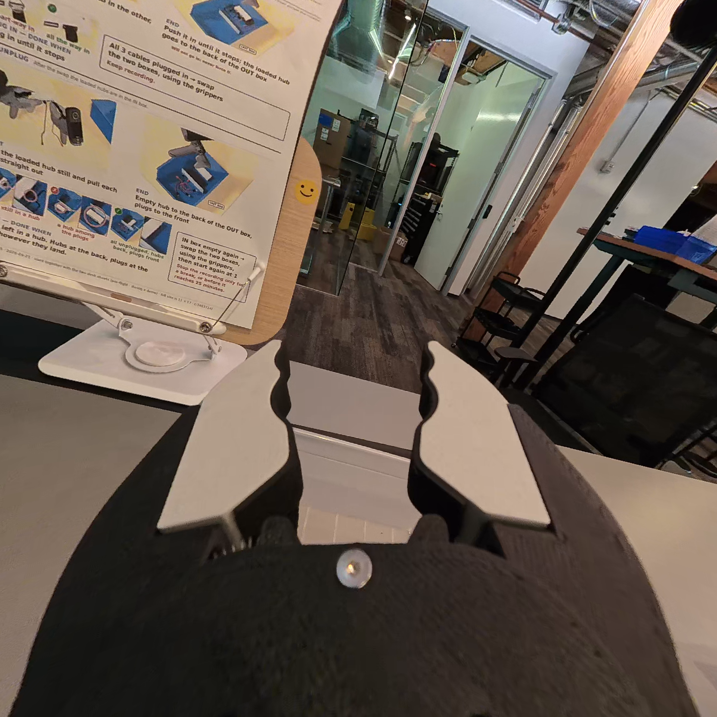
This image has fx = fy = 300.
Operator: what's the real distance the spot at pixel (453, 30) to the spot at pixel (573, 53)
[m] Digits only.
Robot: 1.19
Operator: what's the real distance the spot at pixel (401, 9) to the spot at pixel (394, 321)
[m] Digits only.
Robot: 4.22
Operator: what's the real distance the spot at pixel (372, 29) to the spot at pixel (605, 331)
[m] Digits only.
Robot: 5.74
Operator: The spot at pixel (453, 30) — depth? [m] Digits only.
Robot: 3.07
